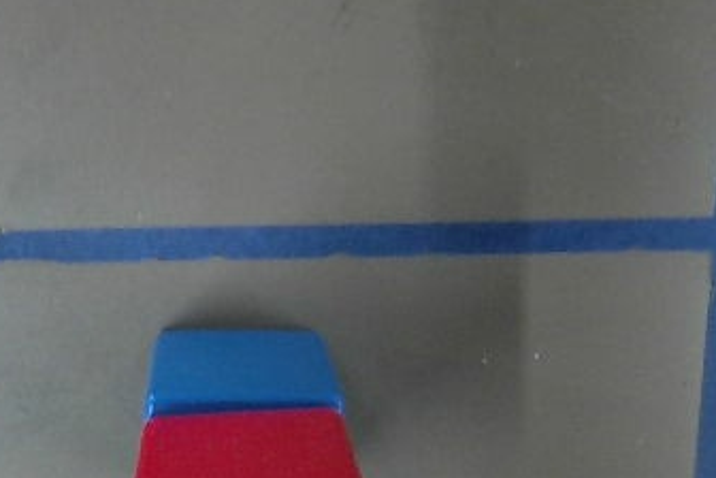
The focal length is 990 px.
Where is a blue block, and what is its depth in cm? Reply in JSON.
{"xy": [207, 370], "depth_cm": 25.8}
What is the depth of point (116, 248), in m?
0.283
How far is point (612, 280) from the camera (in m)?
0.289
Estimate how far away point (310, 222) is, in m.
0.283
